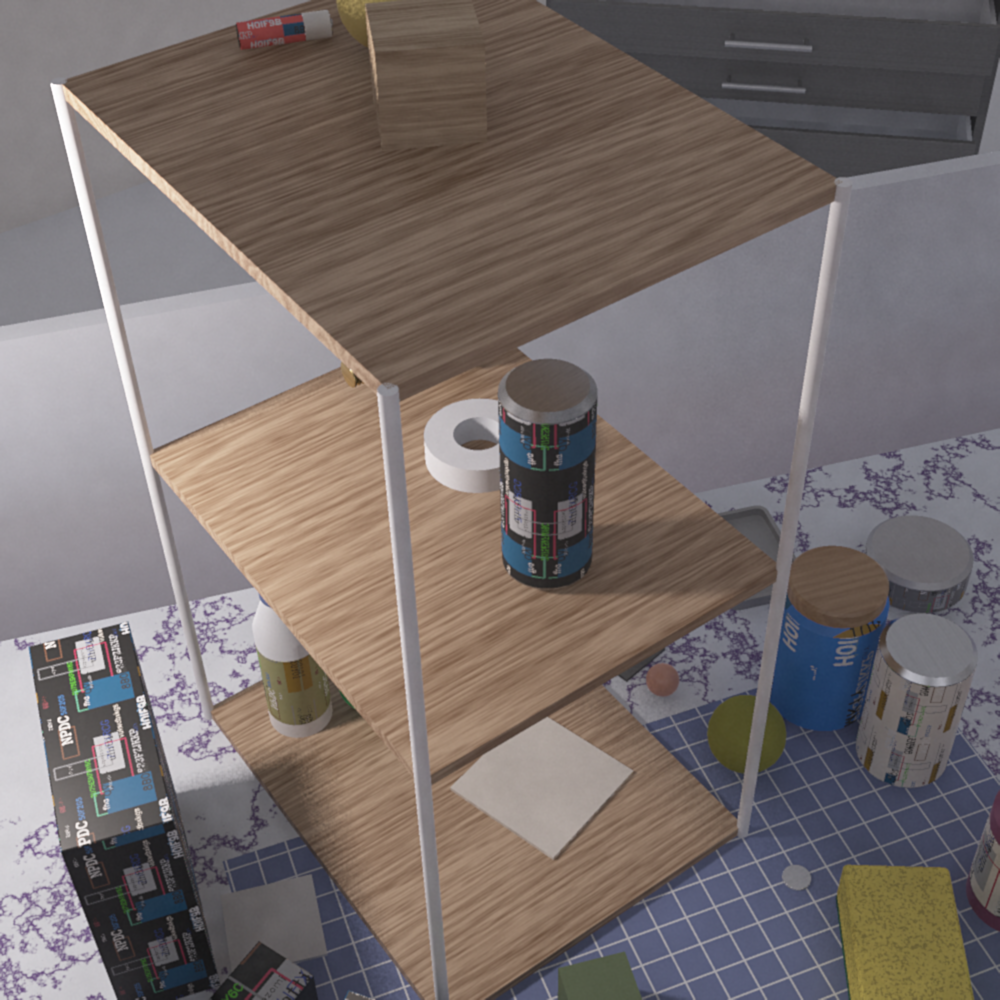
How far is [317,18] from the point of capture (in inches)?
32.20

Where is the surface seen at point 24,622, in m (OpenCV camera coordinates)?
(-0.436, 0.112, 1.400)

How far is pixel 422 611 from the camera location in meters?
0.873

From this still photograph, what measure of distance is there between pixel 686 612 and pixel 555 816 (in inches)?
10.61

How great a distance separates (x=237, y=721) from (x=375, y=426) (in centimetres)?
28.9

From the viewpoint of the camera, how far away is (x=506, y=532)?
0.866 m

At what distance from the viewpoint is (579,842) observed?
1063 millimetres

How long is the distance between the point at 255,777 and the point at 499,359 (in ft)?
1.174

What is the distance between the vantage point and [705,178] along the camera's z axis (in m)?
0.719

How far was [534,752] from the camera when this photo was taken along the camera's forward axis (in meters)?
1.117

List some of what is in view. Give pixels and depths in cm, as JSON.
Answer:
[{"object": "coin", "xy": [796, 877], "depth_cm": 104.8}, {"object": "bottle", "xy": [290, 678], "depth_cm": 108.7}]

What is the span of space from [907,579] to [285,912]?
542 millimetres

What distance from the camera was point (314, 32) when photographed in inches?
32.27

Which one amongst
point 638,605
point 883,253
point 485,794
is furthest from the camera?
point 883,253

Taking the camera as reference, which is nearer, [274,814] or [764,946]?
[764,946]

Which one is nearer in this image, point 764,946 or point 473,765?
point 764,946

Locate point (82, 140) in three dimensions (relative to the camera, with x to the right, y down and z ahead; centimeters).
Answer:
(-82.4, -71.0, 301.3)

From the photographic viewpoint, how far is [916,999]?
94.0cm
